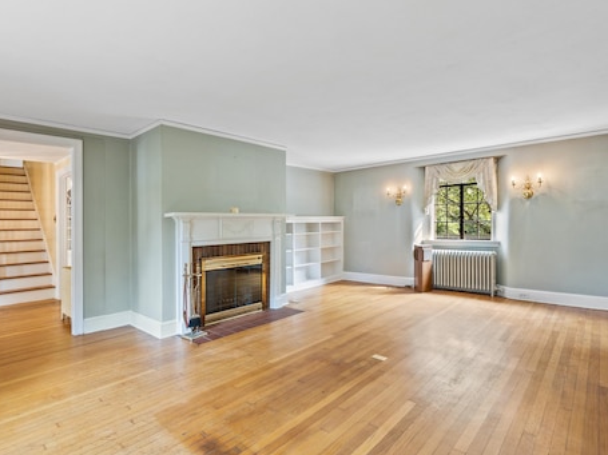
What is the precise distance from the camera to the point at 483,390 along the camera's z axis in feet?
9.84

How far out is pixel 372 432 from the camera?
231 centimetres

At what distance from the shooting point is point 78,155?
4.04 m

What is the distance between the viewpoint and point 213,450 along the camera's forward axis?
204 cm

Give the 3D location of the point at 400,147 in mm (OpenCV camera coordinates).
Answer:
(1605, -1379, 6179)

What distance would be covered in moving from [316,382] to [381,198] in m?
5.55

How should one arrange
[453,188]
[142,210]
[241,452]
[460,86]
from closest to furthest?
[241,452]
[460,86]
[142,210]
[453,188]

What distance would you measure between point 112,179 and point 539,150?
668 centimetres

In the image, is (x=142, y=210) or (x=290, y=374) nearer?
(x=290, y=374)

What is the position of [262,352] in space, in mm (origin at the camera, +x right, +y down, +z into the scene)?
(-457, 1320, 3592)

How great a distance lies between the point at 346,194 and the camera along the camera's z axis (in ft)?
27.9

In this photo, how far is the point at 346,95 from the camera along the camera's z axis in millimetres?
3513

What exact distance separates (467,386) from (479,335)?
4.99 ft

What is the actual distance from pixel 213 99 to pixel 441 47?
6.76 ft

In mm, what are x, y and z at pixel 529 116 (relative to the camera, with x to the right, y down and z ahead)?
(2742, -1368, 4618)

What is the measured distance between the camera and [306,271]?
765cm

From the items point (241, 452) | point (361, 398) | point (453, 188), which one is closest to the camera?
point (241, 452)

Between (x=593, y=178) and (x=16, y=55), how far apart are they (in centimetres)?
733

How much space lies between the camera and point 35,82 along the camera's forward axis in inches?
108

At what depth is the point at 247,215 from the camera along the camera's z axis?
15.8 feet

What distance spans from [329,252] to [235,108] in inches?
199

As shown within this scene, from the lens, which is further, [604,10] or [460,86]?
[460,86]

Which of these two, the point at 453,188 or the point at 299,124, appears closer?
the point at 299,124
